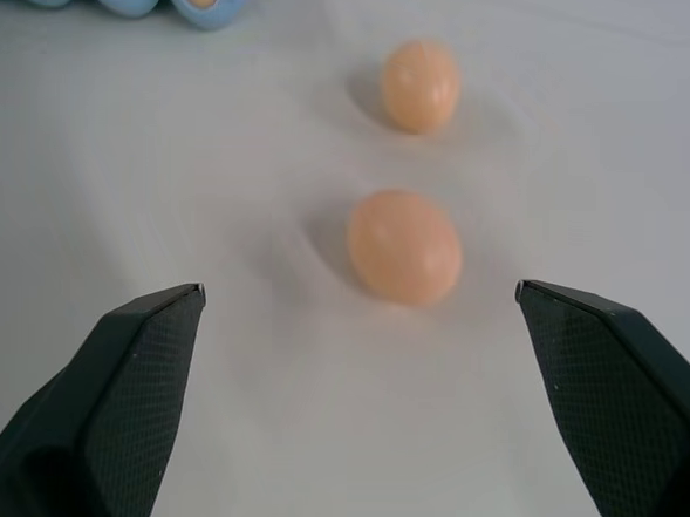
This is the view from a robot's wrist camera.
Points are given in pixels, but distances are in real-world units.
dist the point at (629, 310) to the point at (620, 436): 21 millimeters
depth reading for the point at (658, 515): 62 millimeters
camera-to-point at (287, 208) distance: 221 millimeters
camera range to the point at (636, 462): 65 millimeters
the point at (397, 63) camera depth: 231 millimeters
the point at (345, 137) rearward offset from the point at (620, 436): 180 millimeters
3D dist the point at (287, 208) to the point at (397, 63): 92 millimeters
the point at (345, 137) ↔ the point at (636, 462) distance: 210 millimeters
